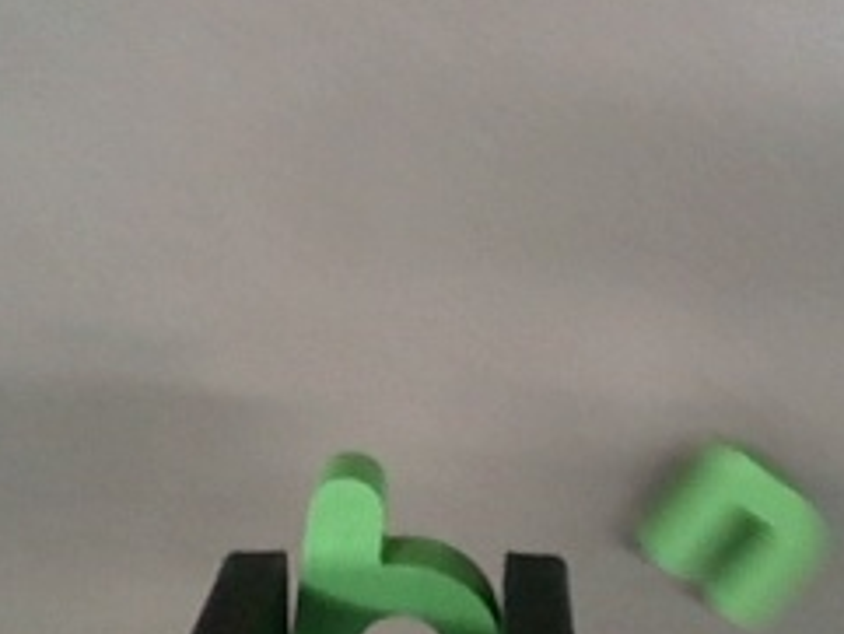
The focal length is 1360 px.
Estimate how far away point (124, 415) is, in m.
0.224
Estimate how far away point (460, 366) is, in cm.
22.6
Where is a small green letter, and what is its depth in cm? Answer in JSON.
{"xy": [369, 576], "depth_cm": 14.8}
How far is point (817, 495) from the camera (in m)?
0.233
